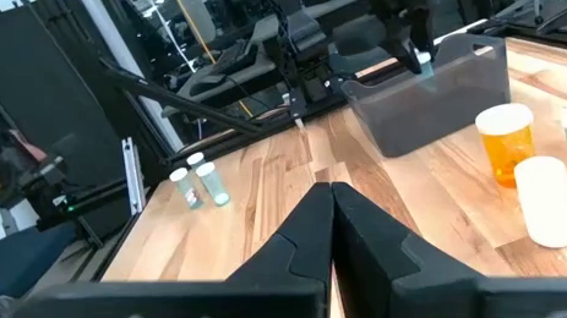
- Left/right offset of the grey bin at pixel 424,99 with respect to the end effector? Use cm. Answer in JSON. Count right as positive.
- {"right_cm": 13.7}
